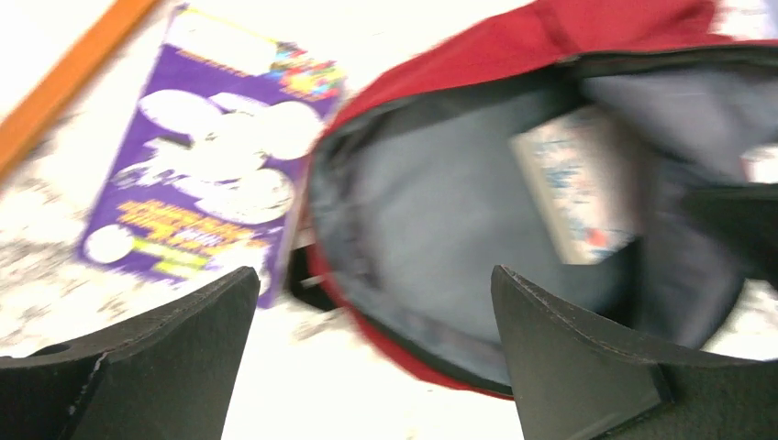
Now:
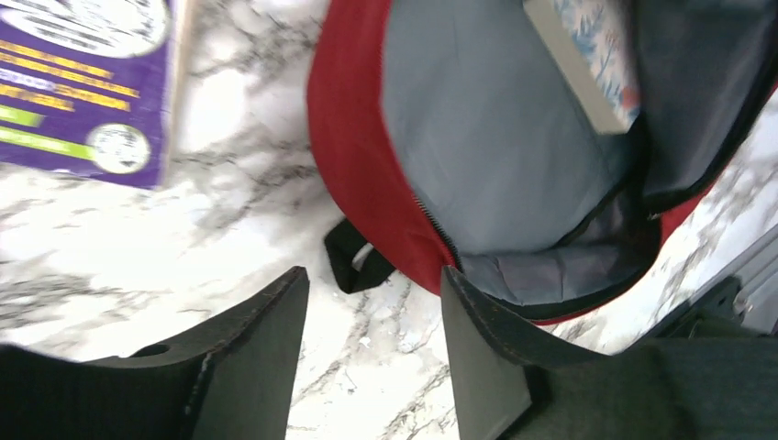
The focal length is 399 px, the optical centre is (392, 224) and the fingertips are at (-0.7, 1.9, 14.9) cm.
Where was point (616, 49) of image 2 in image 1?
[589, 195]
